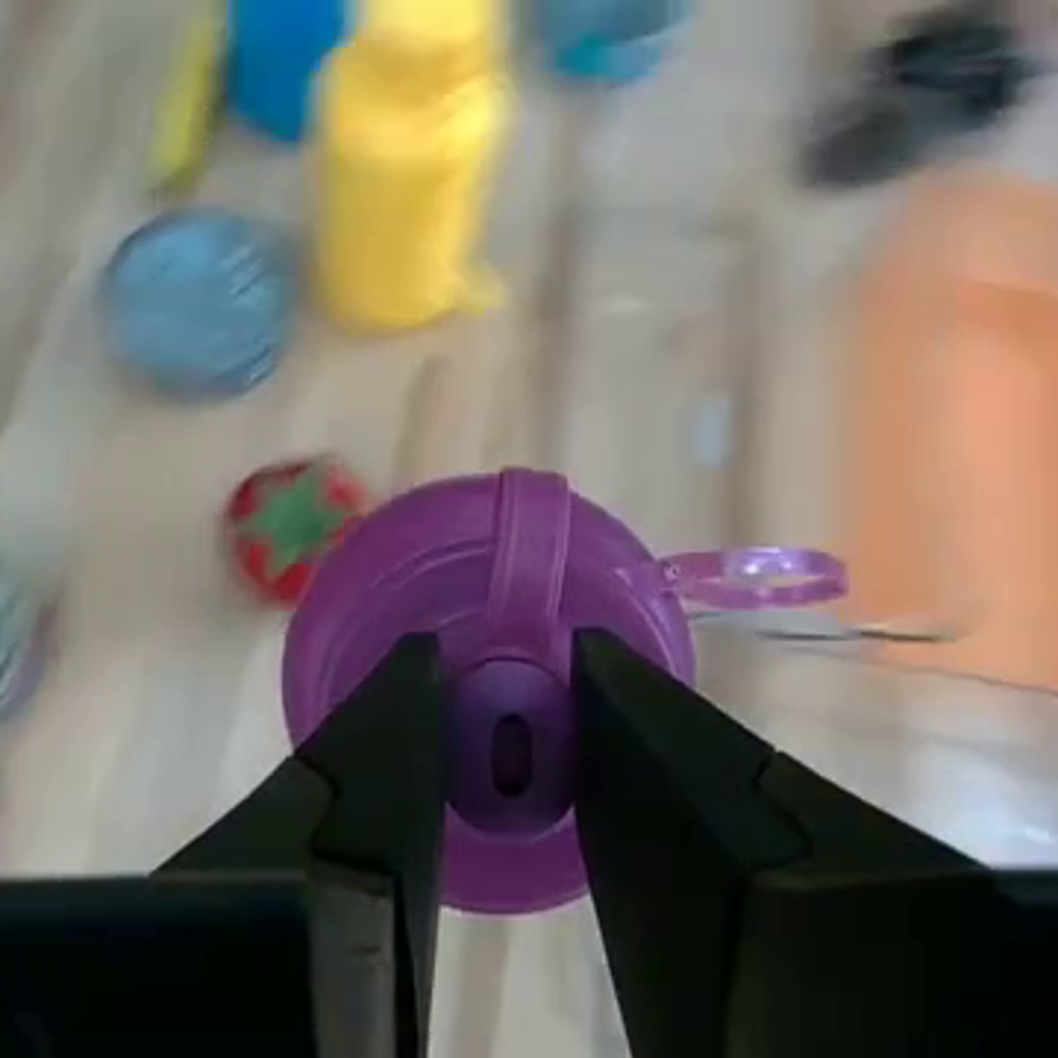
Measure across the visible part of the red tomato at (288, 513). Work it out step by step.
Actual size ≈ 5.8 cm
Edges: (244, 575), (329, 459)
Size in pixels = sqrt((329 - 244)^2 + (575 - 459)^2) = 144 px
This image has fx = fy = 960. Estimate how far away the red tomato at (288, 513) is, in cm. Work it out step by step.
Distance from the camera = focal length * actual size / size in pixels = 960 * 5.8 / 144 = 38.7 cm
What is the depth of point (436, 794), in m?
0.078
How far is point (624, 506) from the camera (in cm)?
46.2
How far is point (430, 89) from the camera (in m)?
0.334
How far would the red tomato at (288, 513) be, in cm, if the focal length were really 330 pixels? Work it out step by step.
Distance from the camera = focal length * actual size / size in pixels = 330 * 5.8 / 144 = 13.3 cm
